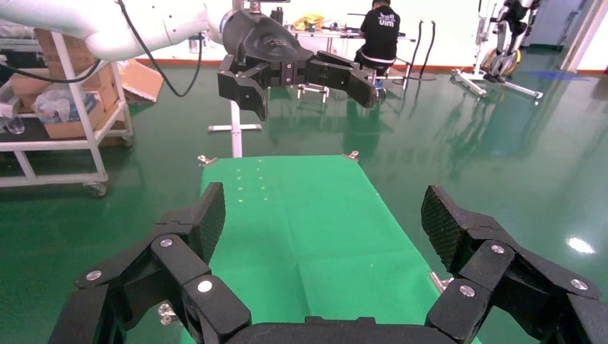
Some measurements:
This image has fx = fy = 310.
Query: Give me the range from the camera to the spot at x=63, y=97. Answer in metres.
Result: 2.04 m
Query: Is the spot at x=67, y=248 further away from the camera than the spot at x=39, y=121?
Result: Nope
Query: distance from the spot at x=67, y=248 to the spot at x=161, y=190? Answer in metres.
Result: 0.68 m
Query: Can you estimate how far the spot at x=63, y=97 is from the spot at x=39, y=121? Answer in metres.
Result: 0.37 m
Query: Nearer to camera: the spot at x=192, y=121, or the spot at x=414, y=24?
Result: The spot at x=192, y=121
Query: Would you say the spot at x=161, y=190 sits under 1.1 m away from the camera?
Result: Nope
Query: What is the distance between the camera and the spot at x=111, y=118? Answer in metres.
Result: 2.38 m
